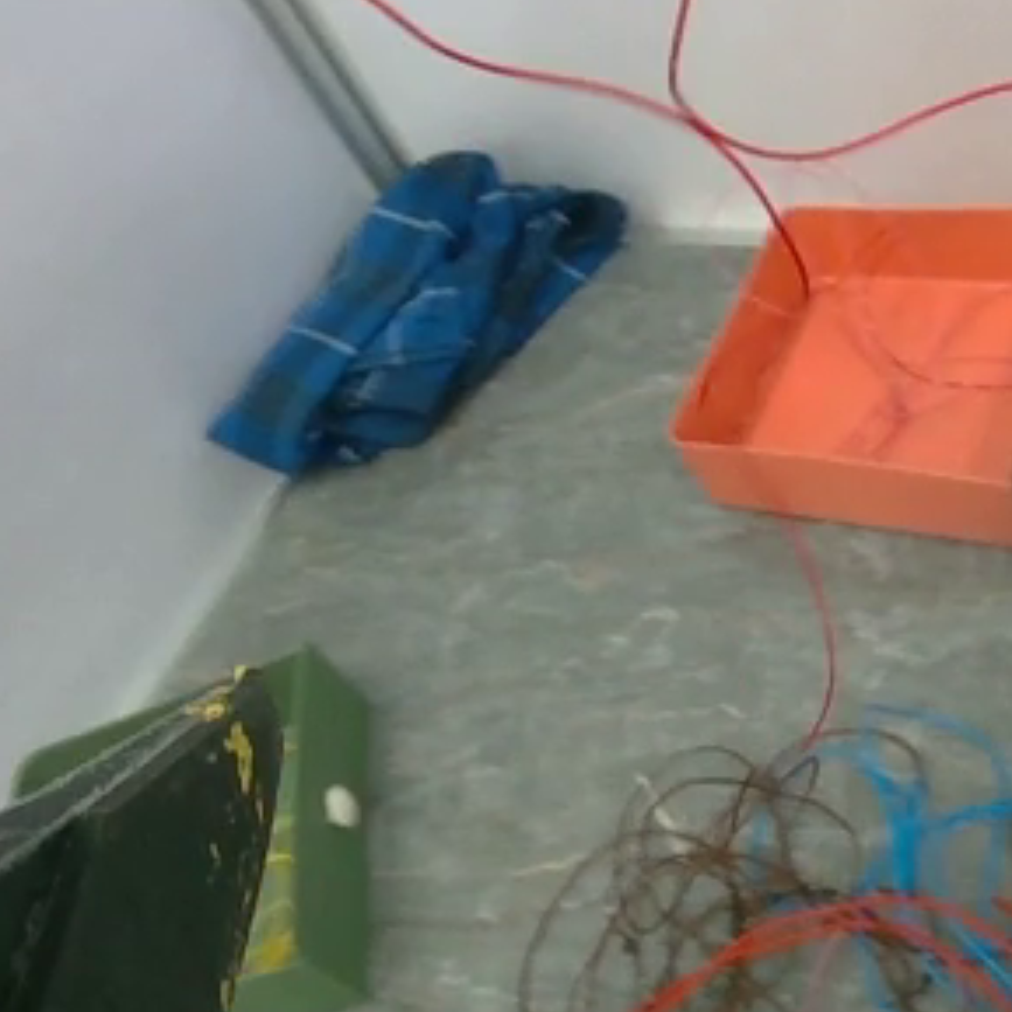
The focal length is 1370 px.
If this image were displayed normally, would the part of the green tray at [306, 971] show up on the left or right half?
Left.

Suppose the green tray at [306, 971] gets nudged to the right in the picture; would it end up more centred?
Yes.

